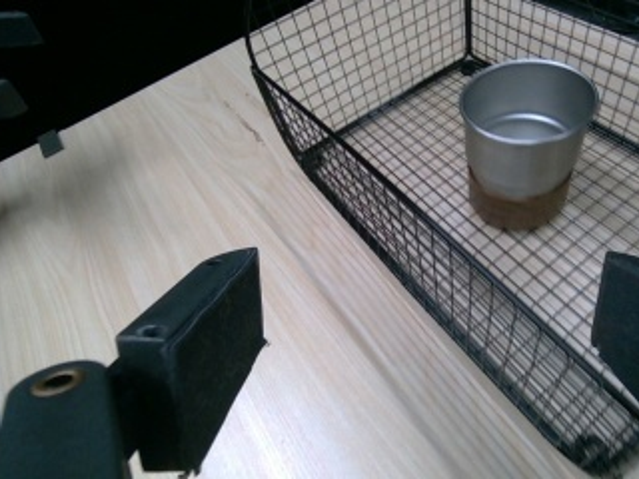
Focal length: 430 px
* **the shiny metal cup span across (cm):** 6.4
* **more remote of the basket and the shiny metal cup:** basket
